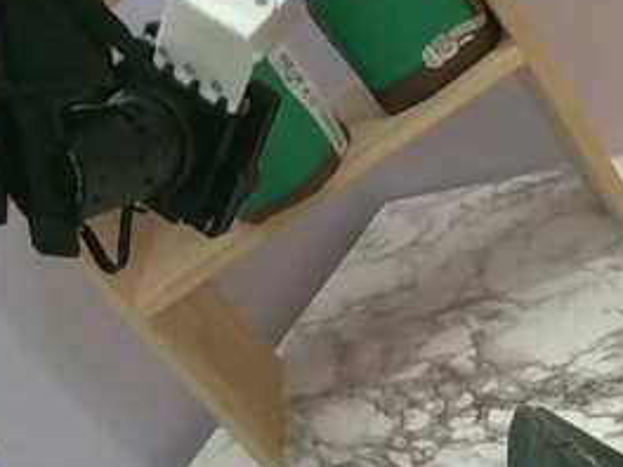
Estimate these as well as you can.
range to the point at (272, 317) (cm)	109
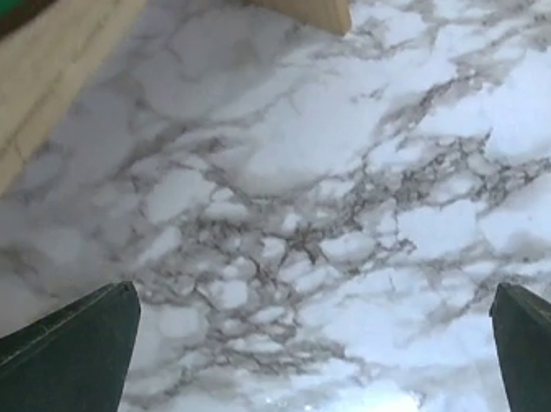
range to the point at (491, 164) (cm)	46
